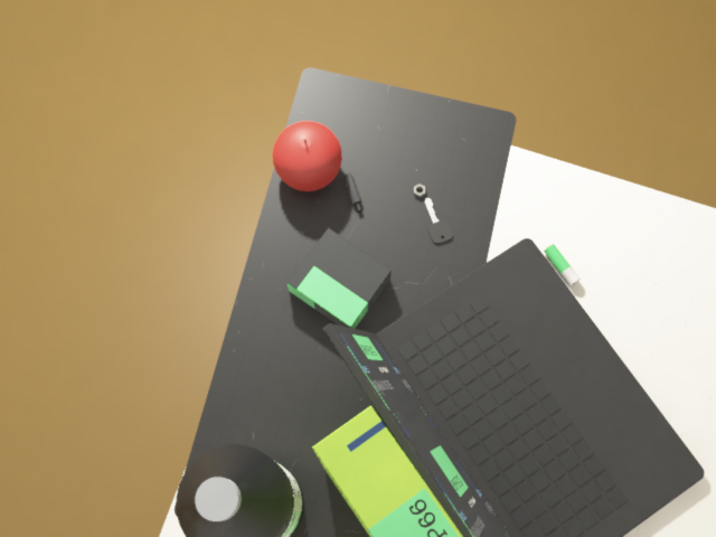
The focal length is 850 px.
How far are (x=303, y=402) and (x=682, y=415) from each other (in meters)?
0.411

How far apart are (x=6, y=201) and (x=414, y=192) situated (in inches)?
49.52

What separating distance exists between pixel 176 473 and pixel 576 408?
3.493ft

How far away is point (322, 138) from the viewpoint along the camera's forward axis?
3.073ft

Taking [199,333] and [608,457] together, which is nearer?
[608,457]

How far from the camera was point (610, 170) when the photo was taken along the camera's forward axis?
1.938m

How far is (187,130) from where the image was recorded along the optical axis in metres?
1.960

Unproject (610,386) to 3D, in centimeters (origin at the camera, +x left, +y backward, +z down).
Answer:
(-27.2, -91.9, 12.7)

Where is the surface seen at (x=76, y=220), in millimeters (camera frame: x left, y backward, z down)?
(626, -1896, -106)

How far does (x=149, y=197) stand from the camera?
6.277 ft

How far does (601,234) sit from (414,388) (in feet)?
0.930

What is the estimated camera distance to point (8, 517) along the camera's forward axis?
1718 millimetres

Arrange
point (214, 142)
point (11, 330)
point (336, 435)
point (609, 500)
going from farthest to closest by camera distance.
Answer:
1. point (214, 142)
2. point (11, 330)
3. point (609, 500)
4. point (336, 435)

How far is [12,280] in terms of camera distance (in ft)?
6.093

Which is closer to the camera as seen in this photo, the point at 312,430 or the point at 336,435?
the point at 336,435

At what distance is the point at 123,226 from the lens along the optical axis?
189.3 cm

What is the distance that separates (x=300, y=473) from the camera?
0.903 metres

